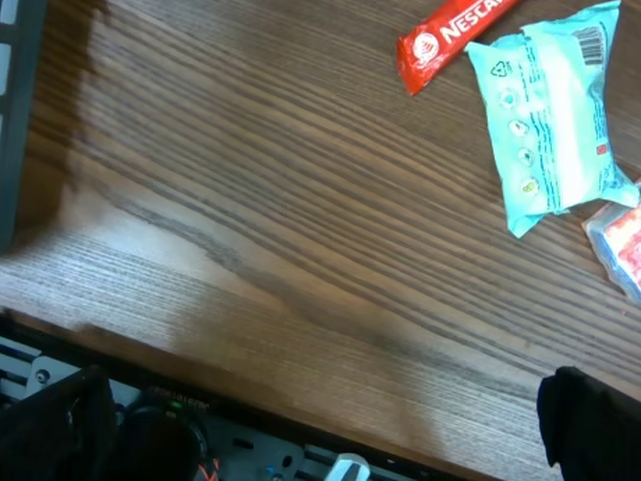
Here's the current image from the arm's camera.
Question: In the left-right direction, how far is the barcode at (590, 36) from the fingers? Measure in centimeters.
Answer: 14.1 centimeters to the right, approximately.

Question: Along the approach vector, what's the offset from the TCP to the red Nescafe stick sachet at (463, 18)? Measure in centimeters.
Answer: About 22.1 centimeters along the axis.

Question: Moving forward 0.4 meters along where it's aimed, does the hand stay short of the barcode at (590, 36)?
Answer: No

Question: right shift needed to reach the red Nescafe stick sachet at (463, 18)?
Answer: Yes

